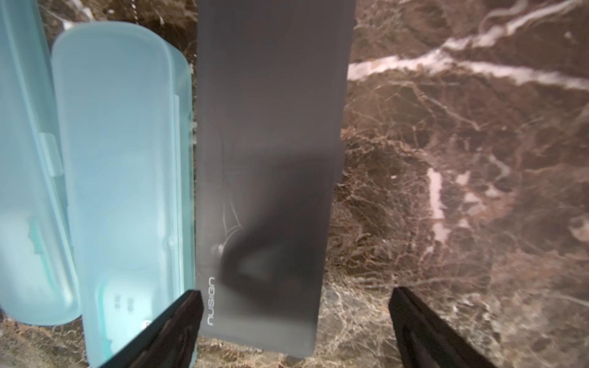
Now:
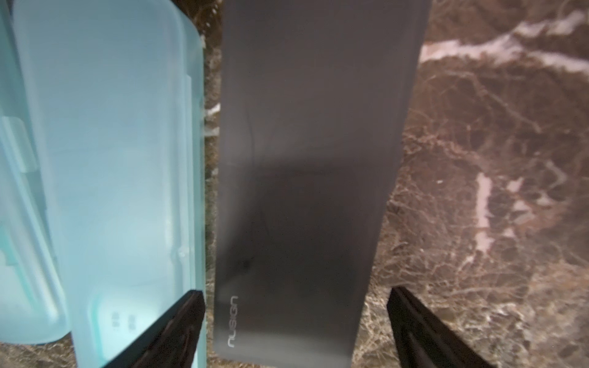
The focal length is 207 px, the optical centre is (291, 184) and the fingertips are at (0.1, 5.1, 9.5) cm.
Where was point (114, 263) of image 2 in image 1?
[118, 251]
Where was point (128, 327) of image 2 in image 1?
[128, 309]
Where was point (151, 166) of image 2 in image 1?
[147, 169]
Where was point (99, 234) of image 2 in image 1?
[107, 227]
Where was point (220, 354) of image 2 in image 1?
[204, 337]
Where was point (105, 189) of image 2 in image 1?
[113, 188]
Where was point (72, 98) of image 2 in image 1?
[91, 116]
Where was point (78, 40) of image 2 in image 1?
[97, 72]
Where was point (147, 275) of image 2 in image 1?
[143, 262]
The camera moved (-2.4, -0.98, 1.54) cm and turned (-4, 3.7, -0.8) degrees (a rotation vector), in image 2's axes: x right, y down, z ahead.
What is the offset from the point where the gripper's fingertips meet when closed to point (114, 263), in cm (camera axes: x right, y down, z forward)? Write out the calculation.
In image 1: (118, 251)
Lens distortion: small
With the camera's turn undone = (118, 251) rotated by (4, -3.7, 0.8) degrees = (97, 236)
Parallax in y = 236 - 263 = -27 px
Pixels from centre = 236 - 184 = 52 px
Depth = (focal length * move down - pixels from centre * move ahead) / parallax = (207 * (-0.98) - 52 * 1.54) / (-27) = (-202.86 - 80.08) / (-27) = -282.94 / (-27) = 10.5 cm
Right of the camera ~ -9.0 cm
Down from the camera ~ 3.8 cm
From the fingertips = (right, down, depth) - fingertips = (-9.0, 3.8, 10.5) - (0.1, 5.1, 9.5) = (-9.1, -1.3, 1.0) cm
If I closed now, would that point be between the fingertips? no
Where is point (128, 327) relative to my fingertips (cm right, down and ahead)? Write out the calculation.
In image 1: (128, 309)
Lens distortion: small
With the camera's turn undone = (128, 309) rotated by (4, -3.7, 0.8) degrees = (111, 294)
Parallax in y = 294 - 327 = -33 px
Pixels from centre = 294 - 184 = 110 px
Depth = (focal length * move down - pixels from centre * move ahead) / parallax = (207 * (-0.98) - 110 * 1.54) / (-33) = (-202.86 - 169.4) / (-33) = -372.26 / (-33) = 11.3 cm
Right of the camera ~ -8.9 cm
Down from the camera ~ 7.3 cm
From the fingertips = (right, down, depth) - fingertips = (-8.9, 7.3, 11.3) - (0.1, 5.1, 9.5) = (-9.0, 2.2, 1.8) cm
If I closed now, would that point be between the fingertips? no
